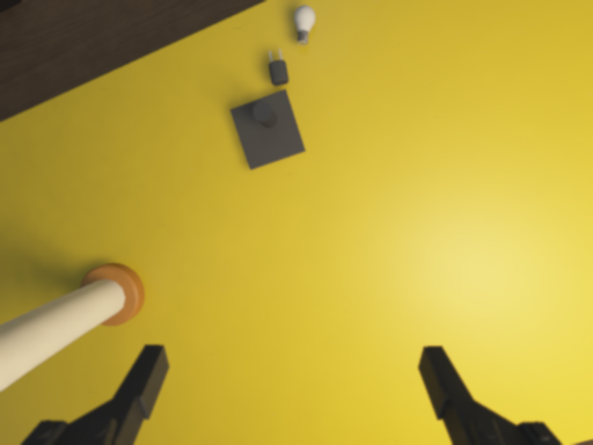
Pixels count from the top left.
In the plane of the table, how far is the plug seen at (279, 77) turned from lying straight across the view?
About 80°

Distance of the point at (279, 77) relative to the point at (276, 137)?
About 0.07m

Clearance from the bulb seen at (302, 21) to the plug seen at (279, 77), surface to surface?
About 0.02m

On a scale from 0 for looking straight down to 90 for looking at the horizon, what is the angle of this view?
About 8°

